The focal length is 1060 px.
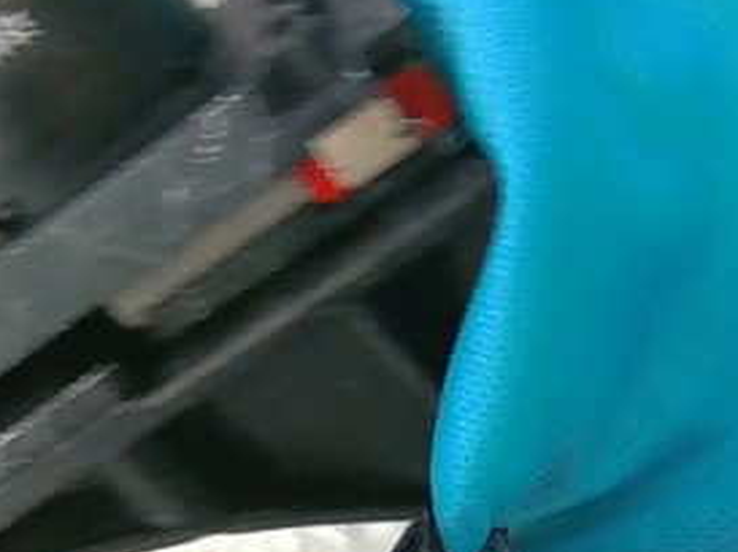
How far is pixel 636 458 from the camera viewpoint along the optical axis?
0.513ft

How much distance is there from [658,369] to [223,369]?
0.065 m

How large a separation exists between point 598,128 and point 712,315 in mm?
35

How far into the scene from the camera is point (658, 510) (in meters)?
0.157

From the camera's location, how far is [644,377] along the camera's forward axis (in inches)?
6.05

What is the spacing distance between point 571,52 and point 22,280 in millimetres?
73

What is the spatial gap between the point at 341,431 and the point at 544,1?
63 mm

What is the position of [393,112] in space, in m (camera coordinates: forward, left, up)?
(0.118, -0.003, 0.017)

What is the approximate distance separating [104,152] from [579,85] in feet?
0.197

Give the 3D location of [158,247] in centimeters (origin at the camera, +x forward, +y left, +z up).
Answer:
(12.1, 2.3, 0.3)

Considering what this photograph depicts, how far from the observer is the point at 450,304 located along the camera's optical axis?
143 mm

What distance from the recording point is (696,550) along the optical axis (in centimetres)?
15.6

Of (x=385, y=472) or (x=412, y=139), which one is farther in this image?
(x=385, y=472)

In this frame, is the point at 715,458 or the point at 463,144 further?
the point at 715,458

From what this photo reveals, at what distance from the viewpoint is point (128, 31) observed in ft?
0.425

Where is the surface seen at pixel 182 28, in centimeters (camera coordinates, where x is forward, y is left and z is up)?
(13.6, 2.2, 2.9)

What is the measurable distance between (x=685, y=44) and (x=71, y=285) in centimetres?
9.1

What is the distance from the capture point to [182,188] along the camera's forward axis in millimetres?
119

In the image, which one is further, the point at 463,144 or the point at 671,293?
the point at 671,293

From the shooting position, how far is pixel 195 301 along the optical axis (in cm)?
13.1

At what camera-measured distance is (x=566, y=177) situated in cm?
13.5
